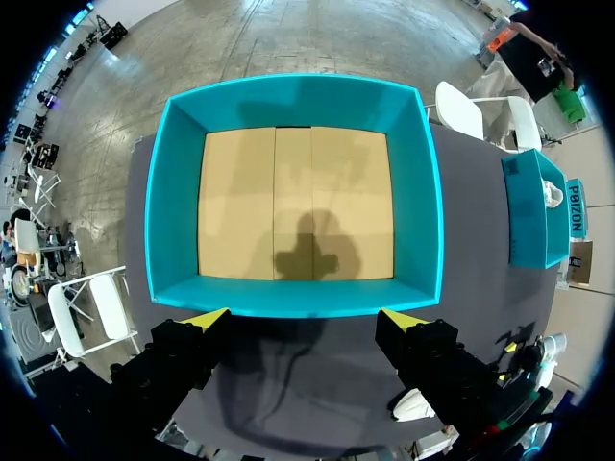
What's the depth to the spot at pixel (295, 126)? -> 33.8 cm
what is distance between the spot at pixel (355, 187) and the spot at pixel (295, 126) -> 15.9 cm
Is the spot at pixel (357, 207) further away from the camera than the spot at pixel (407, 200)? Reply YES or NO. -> YES
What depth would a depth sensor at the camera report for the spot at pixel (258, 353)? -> 34.2 cm
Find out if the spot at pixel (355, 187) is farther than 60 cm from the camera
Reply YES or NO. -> NO
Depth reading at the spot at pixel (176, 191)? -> 26.4 cm
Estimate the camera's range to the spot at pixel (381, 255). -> 33.9 cm
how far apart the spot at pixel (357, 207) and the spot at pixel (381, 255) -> 9.5 cm
